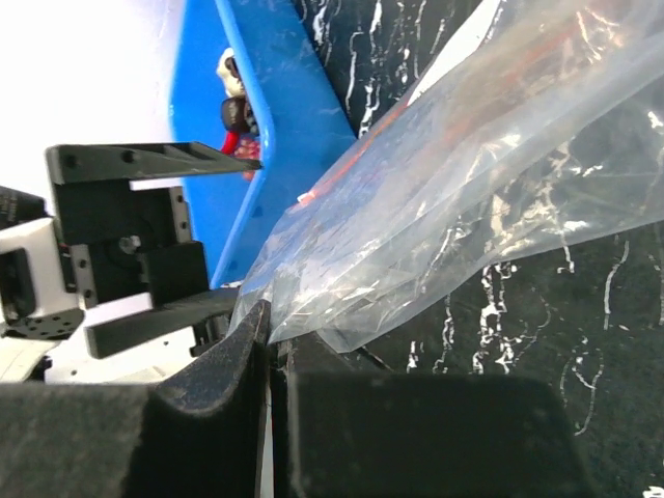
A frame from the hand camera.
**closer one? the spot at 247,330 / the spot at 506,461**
spot at 506,461

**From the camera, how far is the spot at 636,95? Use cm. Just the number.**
25.8

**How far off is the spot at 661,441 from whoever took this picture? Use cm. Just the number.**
25.6

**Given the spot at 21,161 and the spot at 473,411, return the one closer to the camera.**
spot at 473,411

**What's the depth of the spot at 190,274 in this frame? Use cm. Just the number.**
31.7

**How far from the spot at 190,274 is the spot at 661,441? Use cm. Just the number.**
30.1

